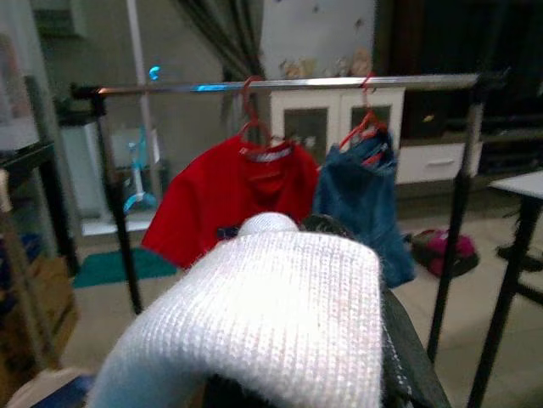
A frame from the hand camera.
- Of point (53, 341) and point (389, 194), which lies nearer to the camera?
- It's point (389, 194).
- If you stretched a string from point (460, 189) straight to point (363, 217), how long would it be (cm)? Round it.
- That's roughly 20 centimetres.
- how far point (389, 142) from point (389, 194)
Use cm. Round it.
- I'd say 11 centimetres.
